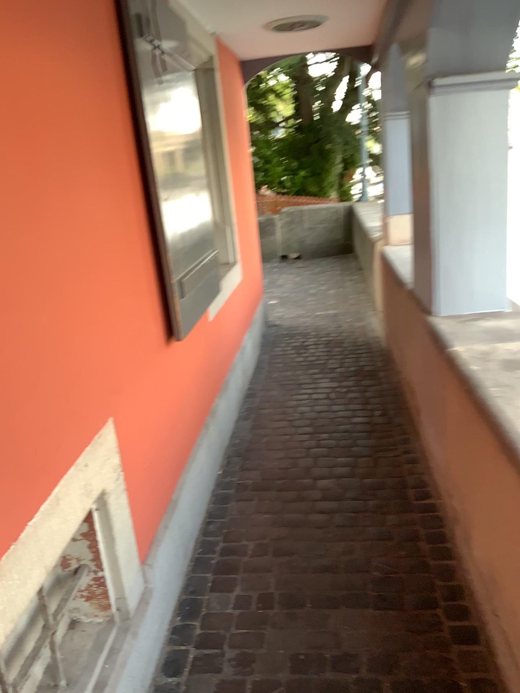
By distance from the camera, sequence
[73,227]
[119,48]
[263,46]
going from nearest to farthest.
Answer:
1. [73,227]
2. [119,48]
3. [263,46]

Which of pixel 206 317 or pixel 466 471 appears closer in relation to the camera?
pixel 466 471

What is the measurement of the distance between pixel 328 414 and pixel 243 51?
2.60 meters

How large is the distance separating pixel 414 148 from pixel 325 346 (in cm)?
215

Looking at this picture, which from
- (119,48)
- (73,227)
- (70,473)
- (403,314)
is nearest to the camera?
(70,473)

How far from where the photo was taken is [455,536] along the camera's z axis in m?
2.11

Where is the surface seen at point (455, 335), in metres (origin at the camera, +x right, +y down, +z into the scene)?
(0.75, -0.03, 2.23)

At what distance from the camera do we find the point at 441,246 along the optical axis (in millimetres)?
2412

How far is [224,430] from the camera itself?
3.10 m

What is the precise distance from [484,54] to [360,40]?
2.22 metres

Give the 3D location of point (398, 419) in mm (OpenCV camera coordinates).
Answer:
(758, 416, 3197)

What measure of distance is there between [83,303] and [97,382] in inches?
8.3

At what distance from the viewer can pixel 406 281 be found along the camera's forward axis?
3383 mm

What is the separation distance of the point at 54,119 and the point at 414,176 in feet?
5.46

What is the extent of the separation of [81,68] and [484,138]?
1538 millimetres

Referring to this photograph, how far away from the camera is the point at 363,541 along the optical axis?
87.2 inches

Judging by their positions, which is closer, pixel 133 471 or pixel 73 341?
pixel 73 341

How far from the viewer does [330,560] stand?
212cm

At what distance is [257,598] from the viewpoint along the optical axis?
6.48 ft

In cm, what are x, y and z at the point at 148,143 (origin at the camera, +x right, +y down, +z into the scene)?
(-38, -68, 194)

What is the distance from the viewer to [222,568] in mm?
2141

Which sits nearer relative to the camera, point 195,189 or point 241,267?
point 195,189

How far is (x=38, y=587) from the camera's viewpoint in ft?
4.00
